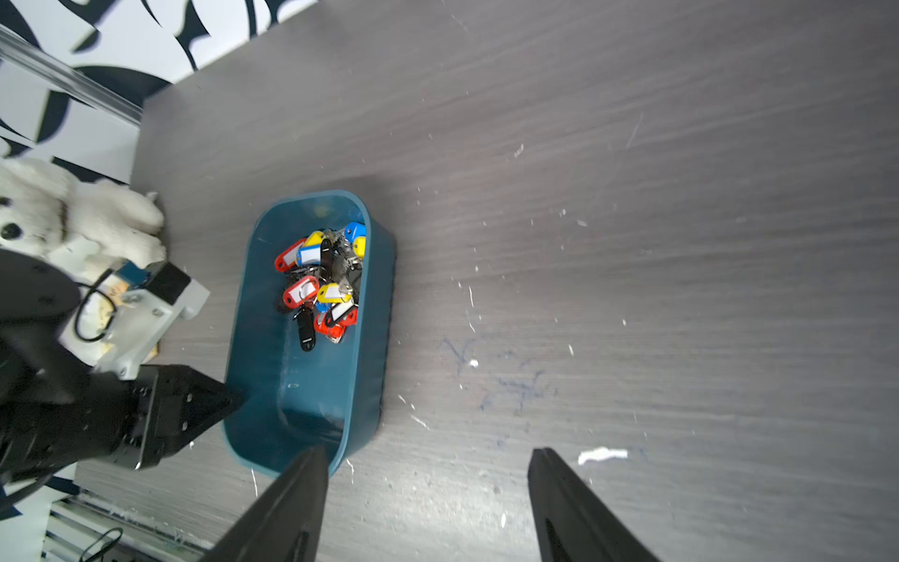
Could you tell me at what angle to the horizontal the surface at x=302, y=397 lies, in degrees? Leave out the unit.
8
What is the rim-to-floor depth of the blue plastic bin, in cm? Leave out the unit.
6.5
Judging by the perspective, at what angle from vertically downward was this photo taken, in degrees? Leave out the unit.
26
